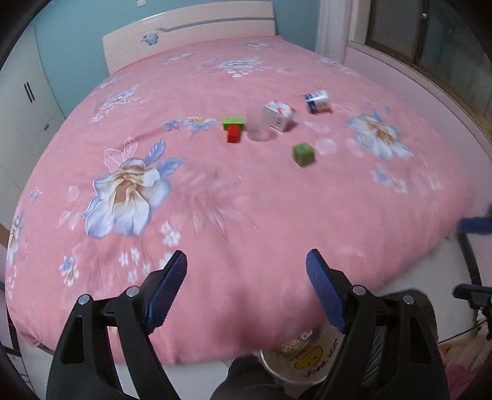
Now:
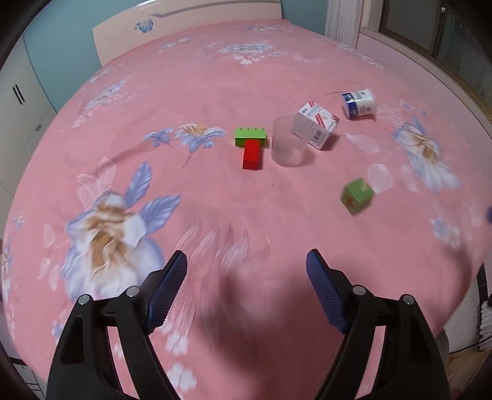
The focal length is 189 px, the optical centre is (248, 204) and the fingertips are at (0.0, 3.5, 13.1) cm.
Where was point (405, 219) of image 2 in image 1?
[345, 170]
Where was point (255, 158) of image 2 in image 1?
[235, 135]
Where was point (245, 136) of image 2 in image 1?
[229, 122]
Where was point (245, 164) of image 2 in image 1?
[229, 139]
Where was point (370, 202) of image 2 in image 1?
[316, 160]
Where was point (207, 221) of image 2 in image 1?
[202, 168]
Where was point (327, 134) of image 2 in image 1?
[285, 119]
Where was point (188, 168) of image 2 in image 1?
[191, 142]
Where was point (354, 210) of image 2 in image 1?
[300, 162]
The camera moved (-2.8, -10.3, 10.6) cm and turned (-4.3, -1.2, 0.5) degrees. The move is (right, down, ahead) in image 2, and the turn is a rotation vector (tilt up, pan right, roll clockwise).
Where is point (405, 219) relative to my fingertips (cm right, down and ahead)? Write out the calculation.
Same point in image 1: (345, 170)
Lens distortion: too large to triangulate
Estimated depth ~ 18.4 cm
Right of the camera ~ 20.6 cm
Down from the camera ~ 2.0 cm
From the fingertips = (right, down, depth) - fingertips = (20.6, 2.0, 18.4) - (0.0, 3.5, 13.1) = (20.6, -1.5, 5.3) cm
Would closing now pinch that exact spot? no
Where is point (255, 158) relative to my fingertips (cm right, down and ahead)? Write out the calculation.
Same point in image 1: (235, 135)
Lens distortion: too large to triangulate
Estimated depth ~ 23.2 cm
Right of the camera = (x - centre x) * depth / focal length = (255 - 248) * 23.2 / 189 = 0.9 cm
Down from the camera = (y - centre y) * depth / focal length = (158 - 204) * 23.2 / 189 = -5.6 cm
From the fingertips = (right, down, depth) - fingertips = (0.9, -5.6, 23.2) - (0.0, 3.5, 13.1) = (0.9, -9.1, 10.1) cm
Would closing now pinch that exact spot? no
